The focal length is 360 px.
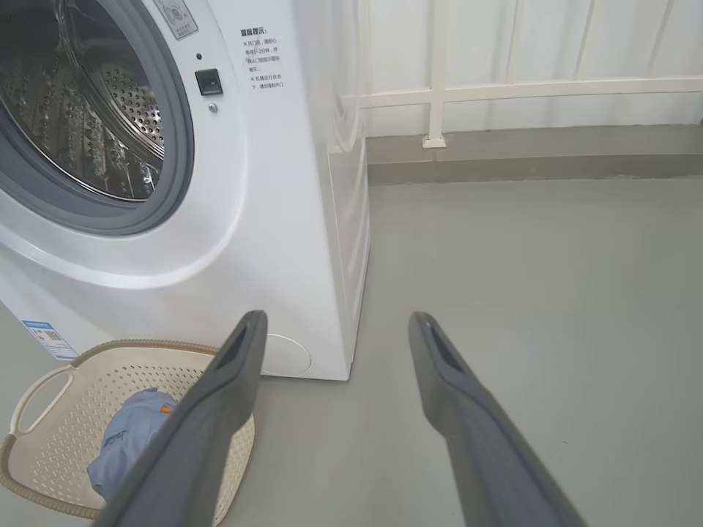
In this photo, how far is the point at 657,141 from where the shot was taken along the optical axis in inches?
39.35

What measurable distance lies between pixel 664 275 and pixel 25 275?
106.9 cm

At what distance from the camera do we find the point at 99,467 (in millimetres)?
383

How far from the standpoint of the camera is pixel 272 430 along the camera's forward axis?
0.517m

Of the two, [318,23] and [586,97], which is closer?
[318,23]

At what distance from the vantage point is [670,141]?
0.991 meters

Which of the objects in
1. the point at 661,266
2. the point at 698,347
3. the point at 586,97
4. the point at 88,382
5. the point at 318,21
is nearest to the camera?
the point at 318,21

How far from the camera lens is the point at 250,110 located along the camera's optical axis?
0.309 metres

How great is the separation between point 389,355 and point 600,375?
0.304m

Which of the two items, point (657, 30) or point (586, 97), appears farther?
point (586, 97)

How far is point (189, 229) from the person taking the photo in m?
0.421

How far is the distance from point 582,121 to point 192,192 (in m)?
1.188

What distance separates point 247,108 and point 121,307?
1.206ft

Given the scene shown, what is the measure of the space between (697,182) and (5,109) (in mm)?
1397

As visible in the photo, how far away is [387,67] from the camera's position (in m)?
1.029

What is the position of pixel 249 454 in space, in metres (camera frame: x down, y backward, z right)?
(0.248, -0.458, -0.132)

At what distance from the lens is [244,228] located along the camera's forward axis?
38.7 cm

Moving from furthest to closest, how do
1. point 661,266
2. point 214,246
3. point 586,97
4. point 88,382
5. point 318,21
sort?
point 586,97
point 661,266
point 88,382
point 214,246
point 318,21

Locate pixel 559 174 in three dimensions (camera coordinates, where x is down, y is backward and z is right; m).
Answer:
(-0.237, -0.996, 0.555)

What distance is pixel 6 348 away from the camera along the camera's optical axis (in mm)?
688

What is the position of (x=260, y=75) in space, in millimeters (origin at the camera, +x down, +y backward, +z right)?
(-154, -290, -75)

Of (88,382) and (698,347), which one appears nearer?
(88,382)

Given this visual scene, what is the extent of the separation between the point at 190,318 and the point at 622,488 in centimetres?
57.4
